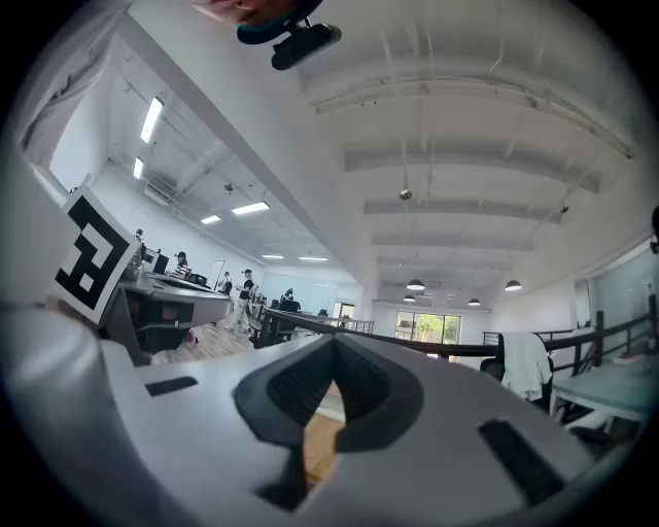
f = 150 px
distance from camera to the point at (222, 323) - 3.5 m
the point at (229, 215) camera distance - 4.9 m
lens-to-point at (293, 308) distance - 2.2 m
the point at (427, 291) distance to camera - 5.5 m
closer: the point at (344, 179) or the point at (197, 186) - the point at (344, 179)
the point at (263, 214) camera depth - 4.7 m
